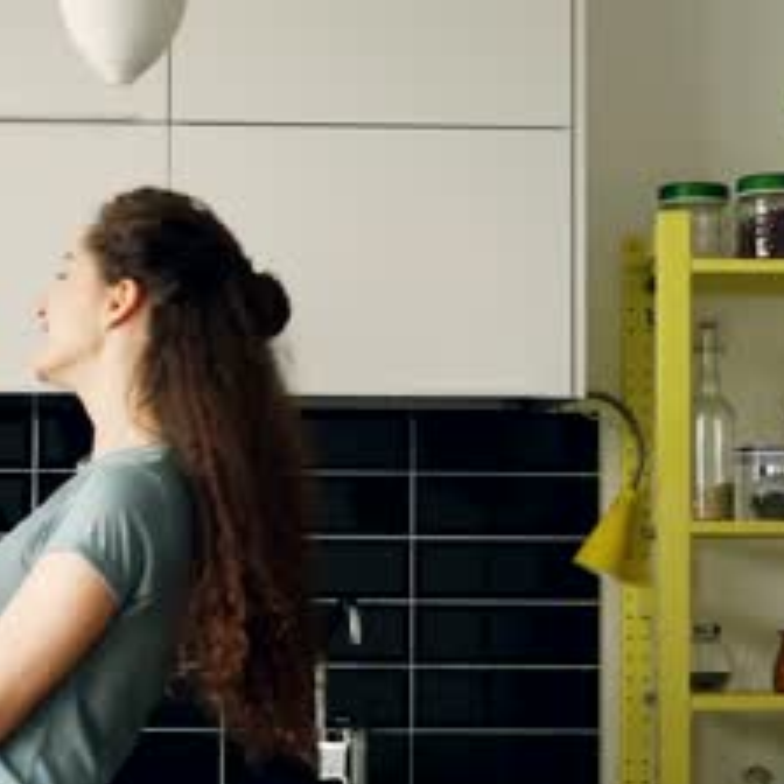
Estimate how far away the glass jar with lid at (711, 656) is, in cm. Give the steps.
Edges: (712, 621), (710, 692)
Real span ≈ 11.4 cm
Span in the image = sqrt((712 - 710)^2 + (692 - 621)^2) = 71 px
Focal length ≈ 2540 px
Distance from the camera = focal length * real span / span in the image = 2540 * 11.4 / 71 = 407.8 cm
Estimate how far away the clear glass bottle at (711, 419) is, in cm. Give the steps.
Edges: (713, 319), (713, 520)
Real span ≈ 32.2 cm
Span in the image = 520 - 319 = 201 px
Distance from the camera = focal length * real span / span in the image = 2540 * 32.2 / 201 = 406.9 cm
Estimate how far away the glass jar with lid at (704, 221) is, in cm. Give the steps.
Edges: (697, 180), (697, 256)
Real span ≈ 11.9 cm
Span in the image = 256 - 180 = 76 px
Distance from the camera = focal length * real span / span in the image = 2540 * 11.9 / 76 = 397.7 cm
